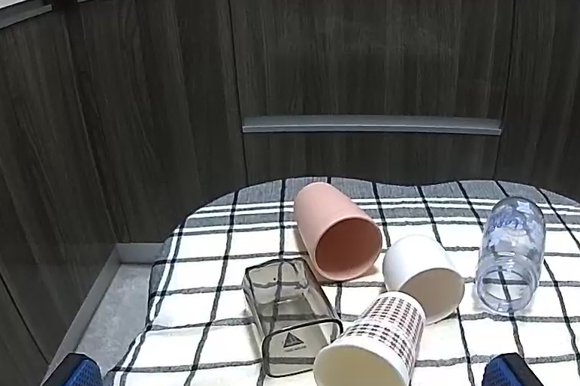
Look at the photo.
Which 3D move takes the smoky square cup at pixel <291, 315> to the checkered cup at pixel <371, 356>, stated as camera left/right, up/down and forward/back distances?
(A) 5.6 centimeters to the left; 1.8 centimeters down; 6.2 centimeters back
(B) 5.6 centimeters to the right; 1.8 centimeters down; 6.2 centimeters back
=> (B)
The smoky square cup at pixel <291, 315> wider than 10 centimeters?
(A) No
(B) Yes
=> (A)
